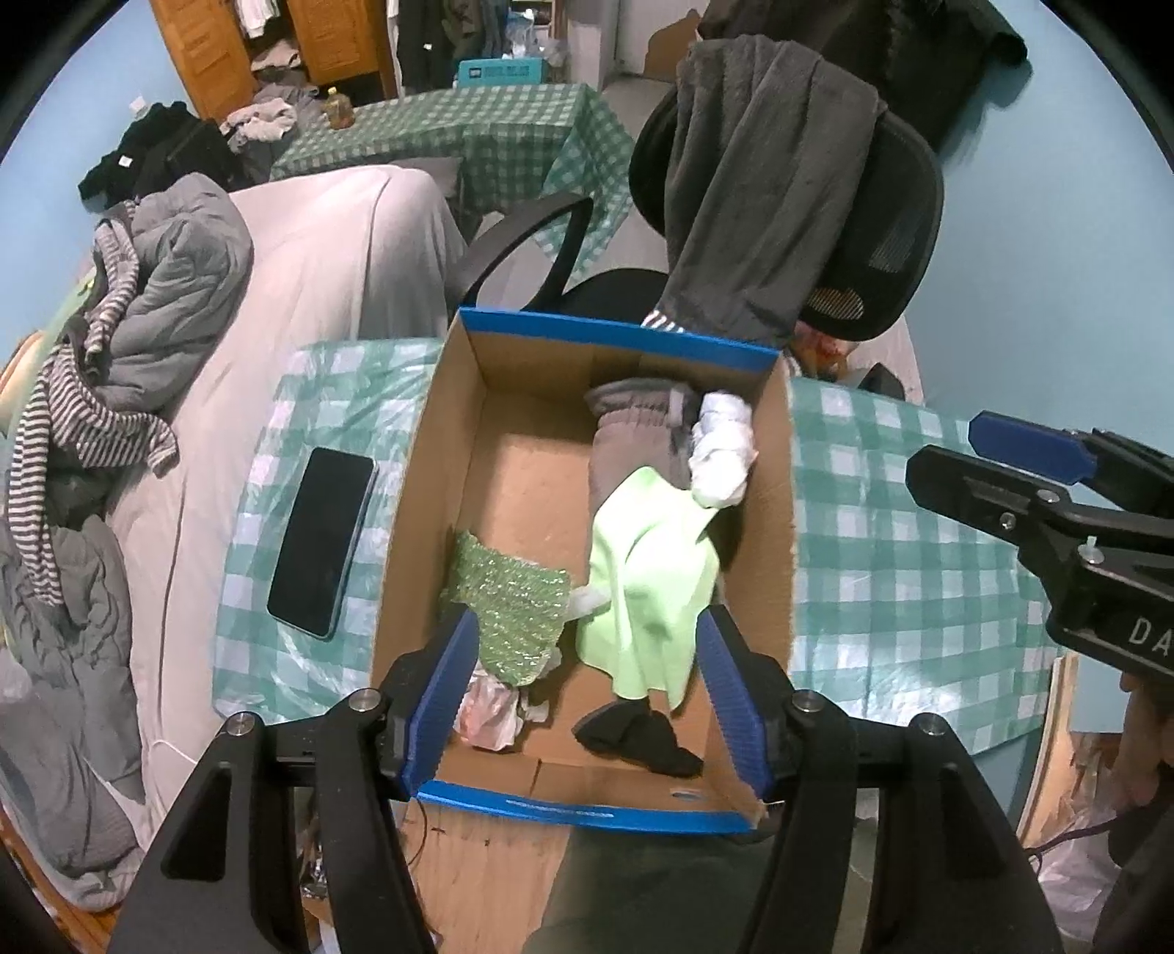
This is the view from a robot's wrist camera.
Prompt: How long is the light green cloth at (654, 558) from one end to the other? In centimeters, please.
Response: 15.2

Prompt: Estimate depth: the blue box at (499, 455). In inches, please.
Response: 14.4

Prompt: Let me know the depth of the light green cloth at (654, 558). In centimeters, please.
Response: 27.7

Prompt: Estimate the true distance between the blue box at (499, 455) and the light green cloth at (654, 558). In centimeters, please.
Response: 16.1

